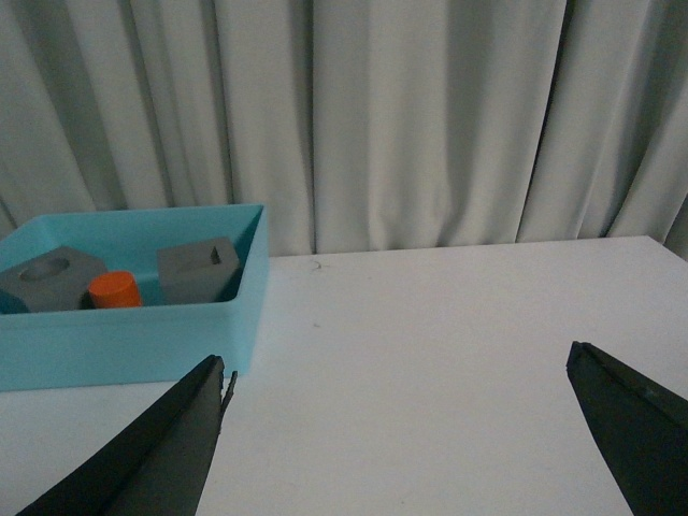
The separation between the fingertips and the box at pixel (41, 357) measures 44.3 cm.
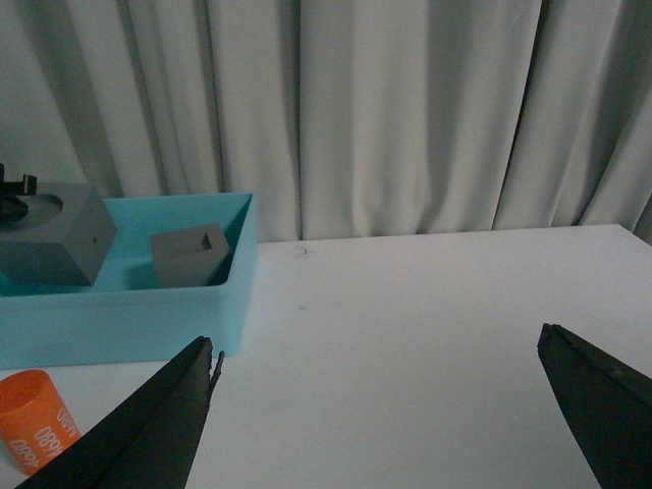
The separation between the fingertips and the gray cube at pixel (188, 255) measures 41.4 cm.
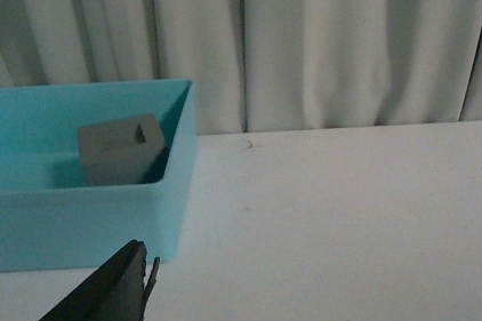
The separation between the fingertips and the gray cube at pixel (122, 151) measures 41.2 cm.
